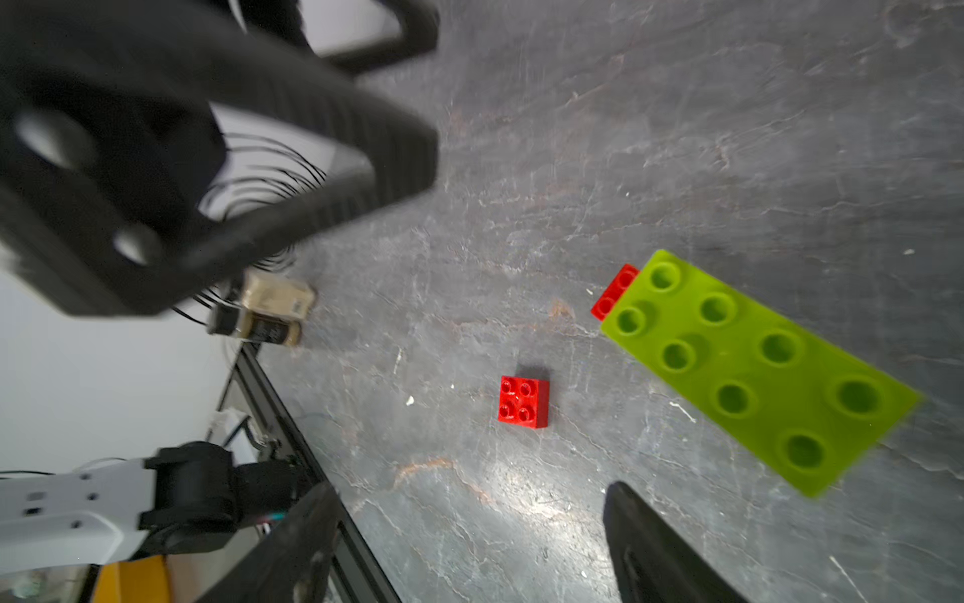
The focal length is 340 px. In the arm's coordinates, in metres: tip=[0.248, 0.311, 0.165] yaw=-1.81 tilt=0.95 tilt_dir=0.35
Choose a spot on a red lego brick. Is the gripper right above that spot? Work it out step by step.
Red lego brick: at (523, 394)
Going straight down, the gripper lands at: (626, 445)
Gap right in the picture ≈ -0.060 m
Gap up in the picture ≈ 0.030 m
Picture right, in the arm's axes = (cos(yaw), sin(yaw)) = (cos(-1.81), sin(-1.81)) = (-0.237, -0.972)
Picture up, in the arm's axes = (-sin(yaw), cos(yaw)) = (0.972, -0.237)
Move = gap right × picture right + gap up × picture up = -0.060 × (-0.237, -0.972) + 0.030 × (0.972, -0.237) = (0.043, 0.051) m
Goal = tip + move = (0.248, 0.311) + (0.043, 0.051) = (0.291, 0.362) m
Distance to move = √(0.043² + 0.051²) = 0.067 m
Lined up (within 0.02 m)? 0.067 ≥ 0.02, so no
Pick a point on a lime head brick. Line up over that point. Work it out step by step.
Lime head brick: at (801, 400)
Going straight down, the gripper lands at: (626, 445)
Gap right in the picture ≈ 0.076 m
Gap up in the picture ≈ 0.024 m
Picture right, in the arm's axes = (cos(yaw), sin(yaw)) = (cos(-1.81), sin(-1.81)) = (-0.237, -0.972)
Picture up, in the arm's axes = (-sin(yaw), cos(yaw)) = (0.972, -0.237)
Move = gap right × picture right + gap up × picture up = 0.076 × (-0.237, -0.972) + 0.024 × (0.972, -0.237) = (0.005, -0.080) m
Goal = tip + move = (0.248, 0.311) + (0.005, -0.080) = (0.253, 0.231) m
Distance to move = √(0.005² + (-0.080)²) = 0.080 m
Lined up already (within 0.02 m)? 0.080 ≥ 0.02, so no
